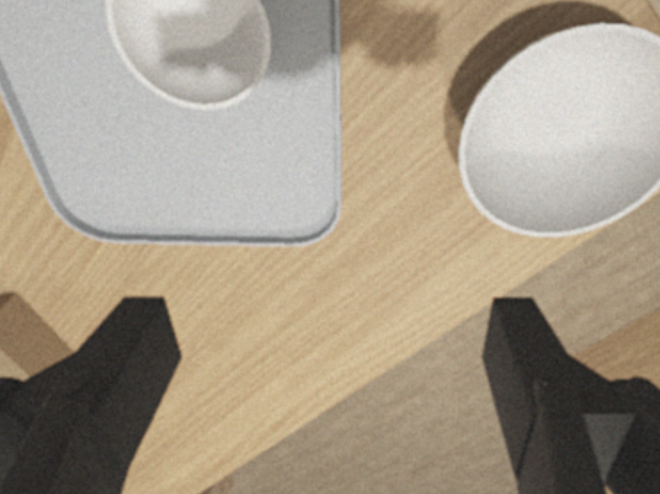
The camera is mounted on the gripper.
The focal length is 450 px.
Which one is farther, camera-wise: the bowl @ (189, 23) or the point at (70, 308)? point at (70, 308)
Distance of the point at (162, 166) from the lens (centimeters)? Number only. 32.6
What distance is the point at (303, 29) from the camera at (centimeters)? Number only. 26.0
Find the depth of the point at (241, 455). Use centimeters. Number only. 57.3
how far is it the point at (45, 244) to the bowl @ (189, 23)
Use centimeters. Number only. 22.6
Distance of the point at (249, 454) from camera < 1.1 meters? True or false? True.
